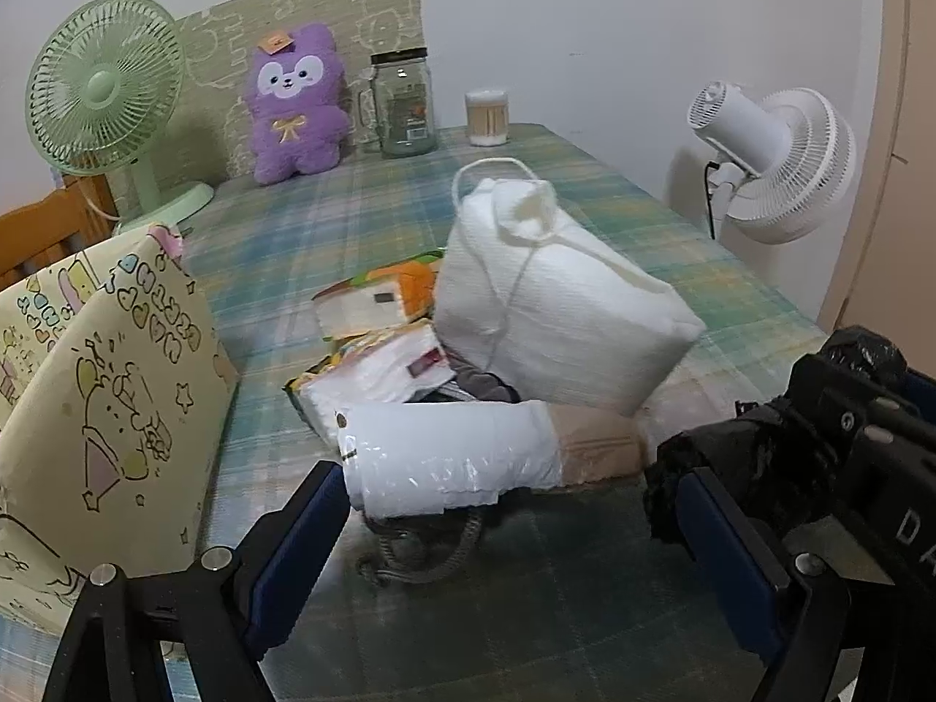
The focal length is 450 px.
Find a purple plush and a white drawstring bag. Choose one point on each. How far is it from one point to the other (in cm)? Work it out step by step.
Purple plush: pixel (293, 87), depth ≈ 45.0 cm
White drawstring bag: pixel (541, 305), depth ≈ 13.6 cm
Difference in the image plane ≈ 42.0 cm
Depth difference = 45.0 − 13.6 = 31.4 cm
Straight-line distance = √(difference in the image plane² + depth difference²) = √(42.0² + 31.4²) = 52.4 cm
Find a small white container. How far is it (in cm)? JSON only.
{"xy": [488, 120], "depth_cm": 52.5}
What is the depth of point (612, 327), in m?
0.13
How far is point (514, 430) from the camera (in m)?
0.12
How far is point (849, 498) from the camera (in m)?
0.06
